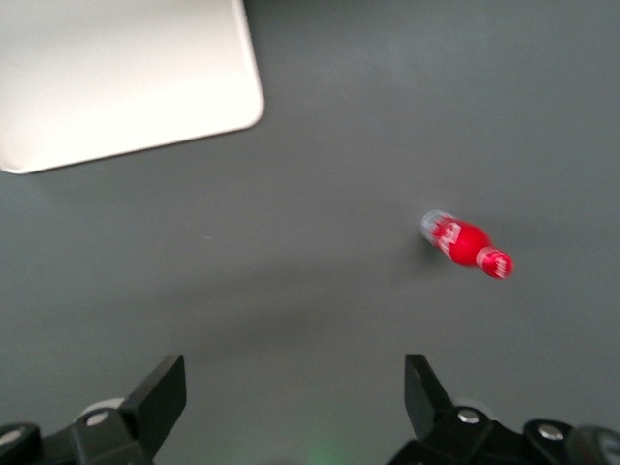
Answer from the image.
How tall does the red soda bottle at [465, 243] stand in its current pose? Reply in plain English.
It's 17.9 cm tall.

